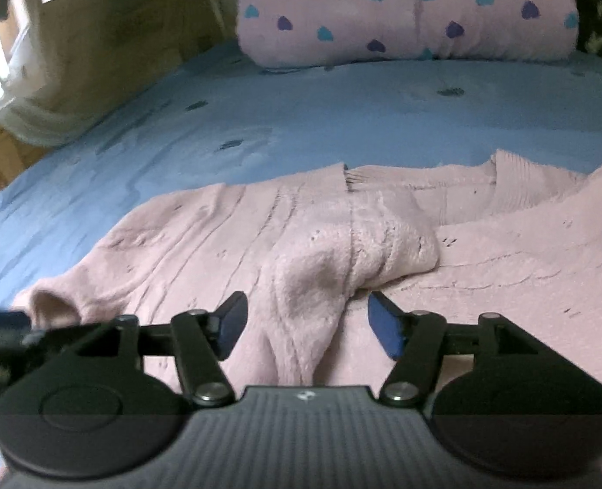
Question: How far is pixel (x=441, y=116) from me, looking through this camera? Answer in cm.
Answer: 38.1

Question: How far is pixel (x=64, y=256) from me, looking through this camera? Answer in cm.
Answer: 35.8

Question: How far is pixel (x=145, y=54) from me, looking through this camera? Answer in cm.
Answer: 100.9

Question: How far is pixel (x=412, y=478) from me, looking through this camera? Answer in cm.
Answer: 3.6

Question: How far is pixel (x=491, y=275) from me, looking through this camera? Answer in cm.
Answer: 17.8

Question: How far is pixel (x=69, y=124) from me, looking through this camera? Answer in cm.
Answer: 81.4

